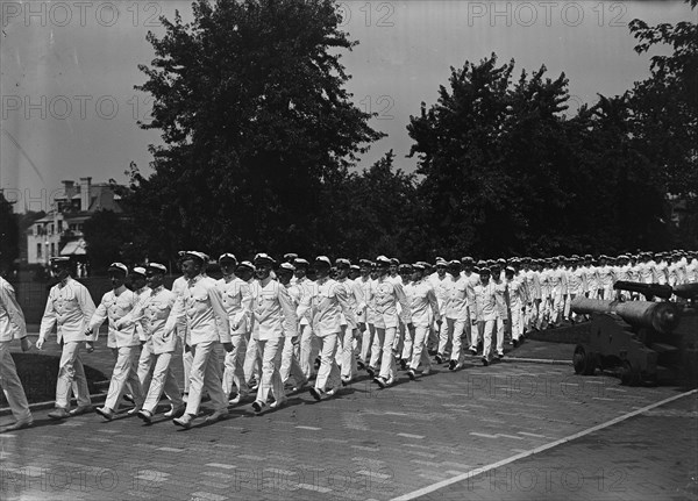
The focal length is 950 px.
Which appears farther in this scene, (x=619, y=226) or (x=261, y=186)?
(x=619, y=226)

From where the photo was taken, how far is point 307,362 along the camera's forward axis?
15.5 m

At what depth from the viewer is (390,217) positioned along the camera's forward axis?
163 ft

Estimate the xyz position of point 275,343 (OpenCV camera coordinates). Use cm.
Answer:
(-99, 124, 1263)

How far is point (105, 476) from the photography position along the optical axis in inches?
333

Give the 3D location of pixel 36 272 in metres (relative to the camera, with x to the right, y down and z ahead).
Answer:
(-13.29, 0.94, 40.28)

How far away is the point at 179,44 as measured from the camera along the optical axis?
28.1 metres

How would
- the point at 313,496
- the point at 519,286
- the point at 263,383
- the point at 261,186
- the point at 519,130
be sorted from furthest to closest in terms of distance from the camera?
the point at 519,130
the point at 261,186
the point at 519,286
the point at 263,383
the point at 313,496

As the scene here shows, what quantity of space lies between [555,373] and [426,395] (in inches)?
136

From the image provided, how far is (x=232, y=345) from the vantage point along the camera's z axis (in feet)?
39.2

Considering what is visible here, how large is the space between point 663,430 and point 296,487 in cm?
454

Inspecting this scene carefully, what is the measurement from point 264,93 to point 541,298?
9907 millimetres

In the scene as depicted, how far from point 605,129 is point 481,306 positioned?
96.0 ft

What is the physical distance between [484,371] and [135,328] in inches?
273

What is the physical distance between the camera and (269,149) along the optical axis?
26.9 m

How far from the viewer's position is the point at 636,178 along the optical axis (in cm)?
3909

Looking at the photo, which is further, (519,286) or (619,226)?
(619,226)

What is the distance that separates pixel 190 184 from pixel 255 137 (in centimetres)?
269

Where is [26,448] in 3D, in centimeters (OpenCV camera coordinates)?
(-339, 208, 995)

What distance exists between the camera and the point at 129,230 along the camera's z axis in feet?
134

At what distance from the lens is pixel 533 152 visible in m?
37.1

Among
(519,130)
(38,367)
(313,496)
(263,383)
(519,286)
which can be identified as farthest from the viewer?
(519,130)

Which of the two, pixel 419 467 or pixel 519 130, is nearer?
pixel 419 467
